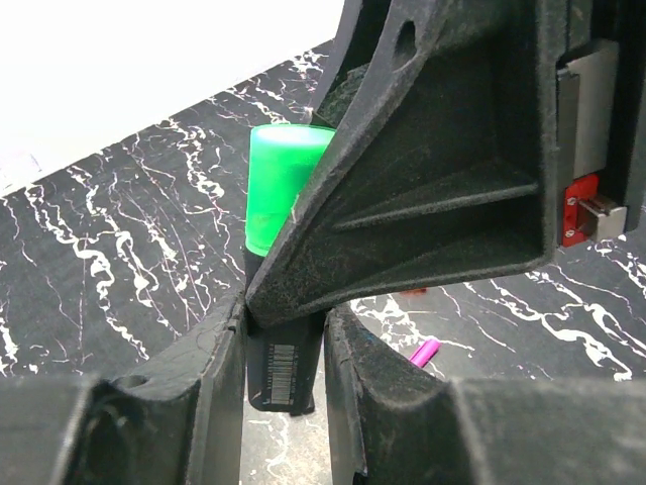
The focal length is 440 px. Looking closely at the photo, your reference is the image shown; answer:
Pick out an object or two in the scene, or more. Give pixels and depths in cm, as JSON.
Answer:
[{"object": "green cap", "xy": [282, 182], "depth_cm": 11.3}, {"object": "green-tipped marker", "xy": [279, 369], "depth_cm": 13.6}]

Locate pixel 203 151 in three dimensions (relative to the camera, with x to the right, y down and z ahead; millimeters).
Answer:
(-172, -131, 617)

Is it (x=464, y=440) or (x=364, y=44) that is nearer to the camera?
(x=464, y=440)

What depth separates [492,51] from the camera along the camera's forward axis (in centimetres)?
8.5

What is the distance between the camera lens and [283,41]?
2.450 ft

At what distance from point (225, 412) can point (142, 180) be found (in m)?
0.56

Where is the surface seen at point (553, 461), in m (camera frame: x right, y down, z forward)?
(0.016, 0.015, 0.031)

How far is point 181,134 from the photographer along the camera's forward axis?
0.64 meters

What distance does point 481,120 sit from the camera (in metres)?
0.10

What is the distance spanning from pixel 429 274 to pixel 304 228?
0.04 metres

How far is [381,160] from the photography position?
96 mm

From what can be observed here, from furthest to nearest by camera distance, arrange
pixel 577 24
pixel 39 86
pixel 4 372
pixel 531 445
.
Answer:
pixel 39 86 → pixel 4 372 → pixel 577 24 → pixel 531 445

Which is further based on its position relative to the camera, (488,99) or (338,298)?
(338,298)

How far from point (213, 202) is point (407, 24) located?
0.50 m

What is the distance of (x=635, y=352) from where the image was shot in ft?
1.44

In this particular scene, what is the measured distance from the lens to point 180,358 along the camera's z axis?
0.09 meters

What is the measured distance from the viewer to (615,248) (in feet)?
1.69

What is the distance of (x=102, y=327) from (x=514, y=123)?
46.0 cm
